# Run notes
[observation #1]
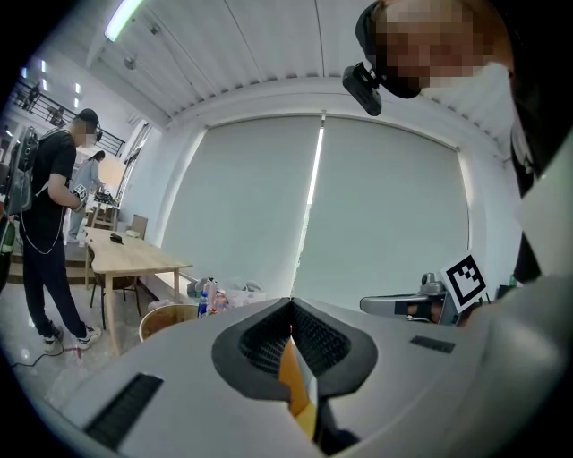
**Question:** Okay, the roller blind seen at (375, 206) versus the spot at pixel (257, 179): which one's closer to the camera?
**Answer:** roller blind seen at (375, 206)

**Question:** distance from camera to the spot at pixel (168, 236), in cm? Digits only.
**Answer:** 144.1

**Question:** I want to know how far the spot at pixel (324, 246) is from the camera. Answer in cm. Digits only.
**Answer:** 103.7

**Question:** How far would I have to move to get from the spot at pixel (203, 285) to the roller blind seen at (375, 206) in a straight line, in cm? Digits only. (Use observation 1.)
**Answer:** 161.0

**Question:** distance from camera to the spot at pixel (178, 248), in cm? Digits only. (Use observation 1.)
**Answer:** 137.2

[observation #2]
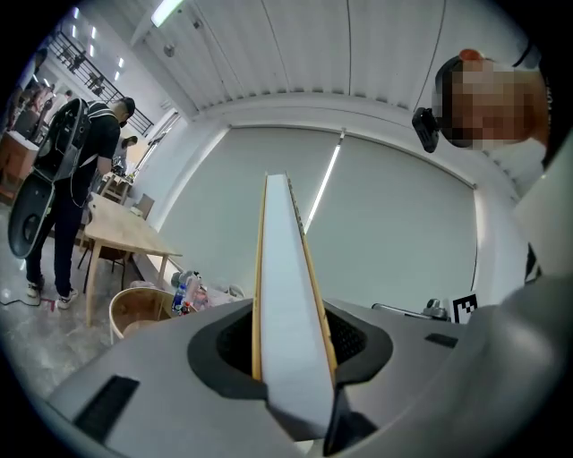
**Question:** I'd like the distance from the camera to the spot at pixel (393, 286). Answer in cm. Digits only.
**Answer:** 79.2

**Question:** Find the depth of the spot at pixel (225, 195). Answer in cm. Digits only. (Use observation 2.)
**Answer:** 134.8

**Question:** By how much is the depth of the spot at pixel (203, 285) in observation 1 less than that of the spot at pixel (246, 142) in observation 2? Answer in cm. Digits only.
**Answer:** 52.5

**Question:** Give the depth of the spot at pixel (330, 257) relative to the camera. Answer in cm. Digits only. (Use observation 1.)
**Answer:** 101.3

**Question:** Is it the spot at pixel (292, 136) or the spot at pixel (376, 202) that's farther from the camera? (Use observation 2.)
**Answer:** spot at pixel (292, 136)

